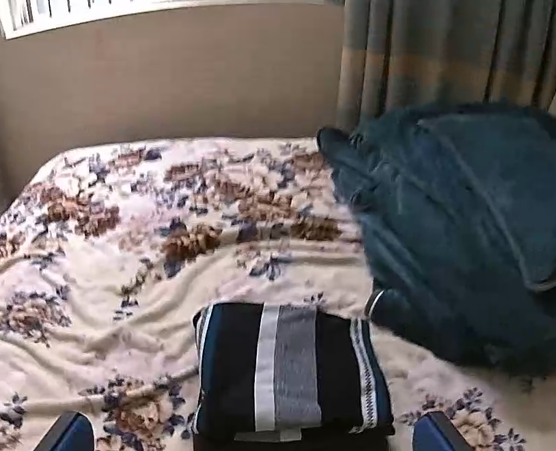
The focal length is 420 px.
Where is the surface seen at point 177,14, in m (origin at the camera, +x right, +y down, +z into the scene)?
(-0.359, -0.821, 1.430)

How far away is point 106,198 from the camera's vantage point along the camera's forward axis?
1.162 meters

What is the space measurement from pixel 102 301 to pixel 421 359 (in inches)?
26.48

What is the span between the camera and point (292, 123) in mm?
1682

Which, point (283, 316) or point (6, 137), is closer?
point (283, 316)

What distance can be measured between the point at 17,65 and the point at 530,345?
1999mm

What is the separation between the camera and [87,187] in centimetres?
121.4

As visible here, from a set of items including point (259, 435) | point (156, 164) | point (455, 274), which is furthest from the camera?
point (156, 164)

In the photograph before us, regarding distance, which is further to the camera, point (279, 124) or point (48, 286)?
point (279, 124)

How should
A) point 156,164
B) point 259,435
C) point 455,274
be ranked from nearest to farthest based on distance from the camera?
1. point 259,435
2. point 455,274
3. point 156,164

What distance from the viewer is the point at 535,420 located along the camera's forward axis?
2.092ft

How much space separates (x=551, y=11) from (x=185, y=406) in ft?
6.147

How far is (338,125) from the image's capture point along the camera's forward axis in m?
1.621

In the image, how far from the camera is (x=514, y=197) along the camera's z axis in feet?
2.700

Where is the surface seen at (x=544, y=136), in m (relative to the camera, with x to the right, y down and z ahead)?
(0.795, -0.295, 1.055)

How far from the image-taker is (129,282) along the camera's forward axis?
2.909 ft

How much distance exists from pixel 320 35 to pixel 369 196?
0.771 m

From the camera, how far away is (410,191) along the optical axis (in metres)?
0.995

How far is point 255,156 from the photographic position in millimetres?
1338

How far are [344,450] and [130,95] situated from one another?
1516 mm

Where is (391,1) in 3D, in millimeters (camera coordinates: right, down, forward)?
(416, -823, 1329)

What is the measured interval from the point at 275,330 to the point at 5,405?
1.744 feet

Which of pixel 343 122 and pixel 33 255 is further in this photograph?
pixel 343 122
